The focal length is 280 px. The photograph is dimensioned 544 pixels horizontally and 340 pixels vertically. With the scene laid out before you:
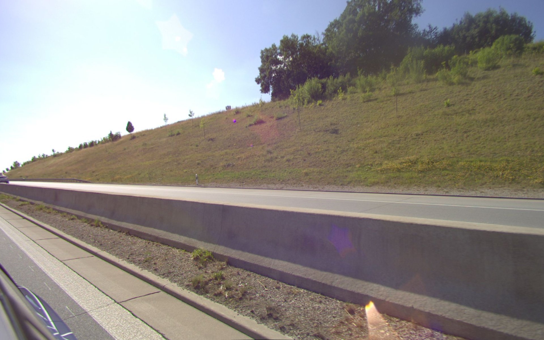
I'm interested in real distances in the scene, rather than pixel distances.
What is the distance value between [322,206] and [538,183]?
10.8 metres

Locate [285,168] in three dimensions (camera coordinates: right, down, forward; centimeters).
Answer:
(158, -6, 2531)

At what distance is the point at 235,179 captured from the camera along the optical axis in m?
27.1

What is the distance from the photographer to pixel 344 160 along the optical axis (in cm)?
2227

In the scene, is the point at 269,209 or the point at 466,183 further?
the point at 466,183

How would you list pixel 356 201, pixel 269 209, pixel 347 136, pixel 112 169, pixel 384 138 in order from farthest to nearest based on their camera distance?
pixel 112 169
pixel 347 136
pixel 384 138
pixel 356 201
pixel 269 209

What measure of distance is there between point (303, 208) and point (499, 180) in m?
11.2

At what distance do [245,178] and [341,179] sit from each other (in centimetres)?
981

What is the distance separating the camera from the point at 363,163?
68.7 feet

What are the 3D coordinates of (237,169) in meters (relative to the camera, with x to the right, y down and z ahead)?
(-3.22, 0.07, 29.74)

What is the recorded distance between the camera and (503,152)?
16.0 metres

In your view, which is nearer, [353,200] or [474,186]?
[353,200]

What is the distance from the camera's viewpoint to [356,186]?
18.1 metres

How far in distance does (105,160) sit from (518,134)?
7971cm

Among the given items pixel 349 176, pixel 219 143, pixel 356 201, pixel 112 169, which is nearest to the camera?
pixel 356 201

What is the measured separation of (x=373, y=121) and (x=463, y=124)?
27.6ft

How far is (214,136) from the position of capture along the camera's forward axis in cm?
5085

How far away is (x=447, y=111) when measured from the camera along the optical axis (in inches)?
943

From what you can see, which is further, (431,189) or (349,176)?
(349,176)

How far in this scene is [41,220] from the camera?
938 cm

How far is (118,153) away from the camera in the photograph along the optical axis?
245ft

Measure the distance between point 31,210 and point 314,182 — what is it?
1595 centimetres

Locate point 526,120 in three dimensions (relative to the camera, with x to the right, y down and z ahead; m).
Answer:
(16.80, -3.03, 18.32)
